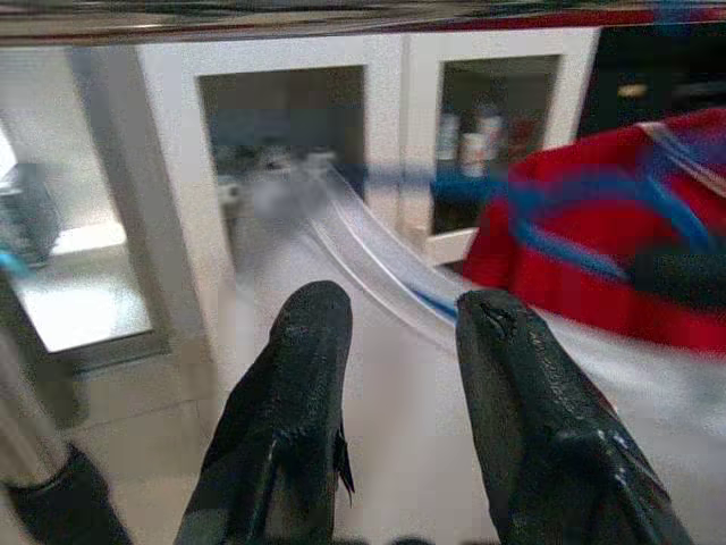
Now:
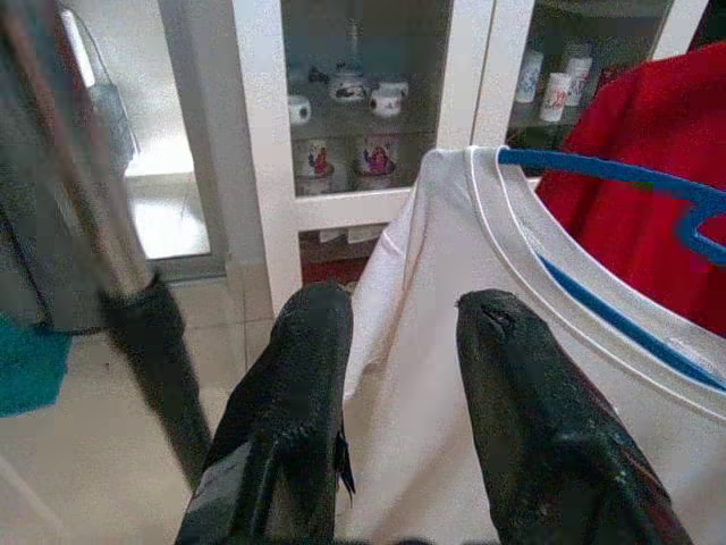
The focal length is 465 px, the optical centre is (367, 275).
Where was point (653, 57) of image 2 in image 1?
[556, 113]
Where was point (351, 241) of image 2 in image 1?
hidden
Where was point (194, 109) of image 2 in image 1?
[122, 186]
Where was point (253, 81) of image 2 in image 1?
[179, 165]
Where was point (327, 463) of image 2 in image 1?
on the gripper
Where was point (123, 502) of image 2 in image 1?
out of view
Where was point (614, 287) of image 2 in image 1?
hidden
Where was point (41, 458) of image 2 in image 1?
out of view
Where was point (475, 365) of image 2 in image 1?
on the gripper
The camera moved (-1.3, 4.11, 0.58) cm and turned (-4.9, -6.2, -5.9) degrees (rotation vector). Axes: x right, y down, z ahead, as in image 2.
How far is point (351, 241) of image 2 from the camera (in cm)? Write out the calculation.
Same point in image 1: hidden, so can't triangulate
Estimated depth ≈ 91.3 cm
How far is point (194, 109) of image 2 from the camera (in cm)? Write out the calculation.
Same point in image 1: (122, 186)
Lens distortion: small
Corrected for the turn = (122, 186) rotated by (4.9, 6.2, 5.9) degrees = (190, 128)
Disparity in y = 128 - 109 = 19 px
Pixels from centre = 128 - 275 = -147 px
Depth = (focal length * move down - pixels from centre * move ahead) / disparity = (465 * 4.11 - (-147) * 0.58) / 19 = (1911.15 - (-85.26)) / 19 = 1996.41 / 19 = 105.1 cm
